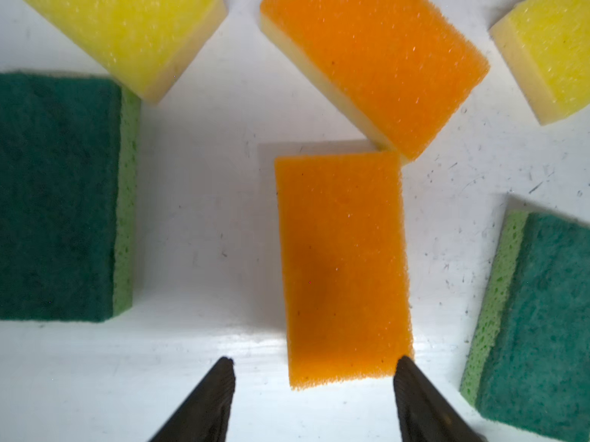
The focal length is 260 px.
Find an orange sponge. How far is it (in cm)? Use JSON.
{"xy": [340, 200], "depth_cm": 13.9}
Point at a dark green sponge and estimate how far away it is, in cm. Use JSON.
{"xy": [49, 168], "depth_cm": 12.6}
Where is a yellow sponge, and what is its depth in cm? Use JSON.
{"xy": [145, 38], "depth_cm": 13.0}
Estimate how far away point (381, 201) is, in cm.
14.1
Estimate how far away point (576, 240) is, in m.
0.145
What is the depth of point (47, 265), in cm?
12.6
